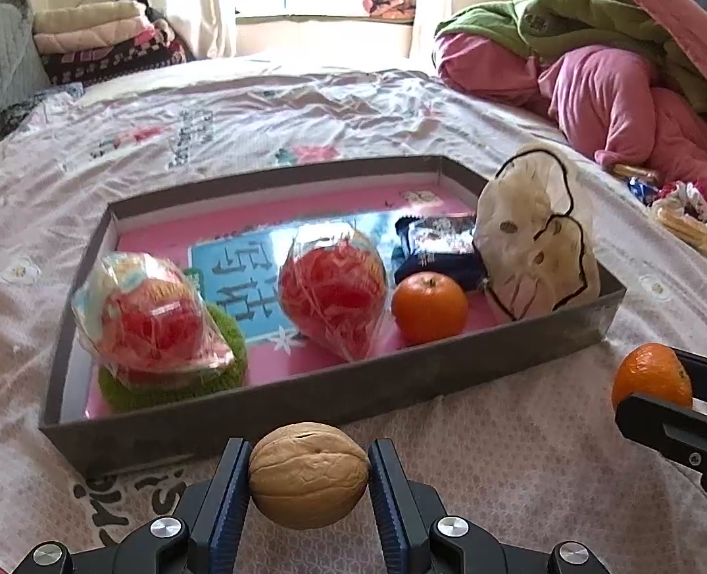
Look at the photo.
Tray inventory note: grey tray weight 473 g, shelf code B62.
Operator: Length of the straight line joining the walnut at <309, 477> and the point at <189, 388> in centimeters? Leave out the unit.
Robot: 7.4
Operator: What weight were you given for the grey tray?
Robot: 473 g
Operator: From this vantage point, how far off is the point at <189, 388> in centimeters? Leave out the unit.
Robot: 14.5
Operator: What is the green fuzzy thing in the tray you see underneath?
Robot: It is under the red item in clear wrapping on the left.
Operator: What distance is the dark blue snack packet at <436, 246> from the camera at in centimeters? Leave out the unit.
Robot: 23.4
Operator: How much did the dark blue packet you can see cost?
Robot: I can't tell its price from the photo.
Operator: Can you tell how far the walnut at <309, 477> is from the camera in centimeters? Leave out the unit.
Robot: 9.4
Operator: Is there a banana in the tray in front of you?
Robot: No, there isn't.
